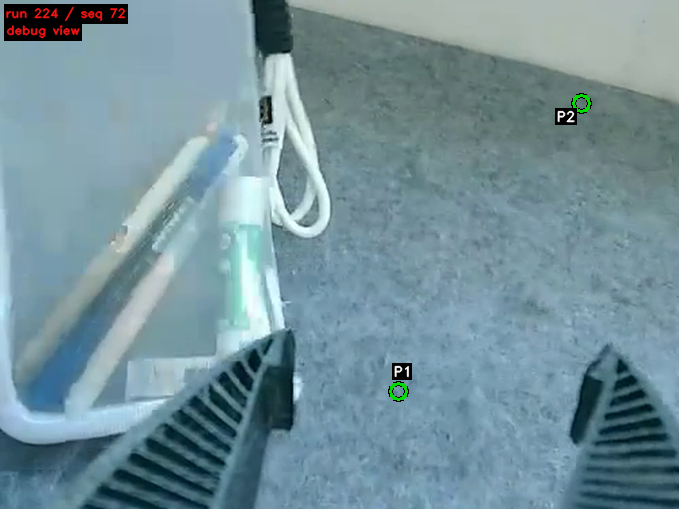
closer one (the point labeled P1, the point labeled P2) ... the point labeled P1
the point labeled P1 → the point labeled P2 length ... 11.6 in
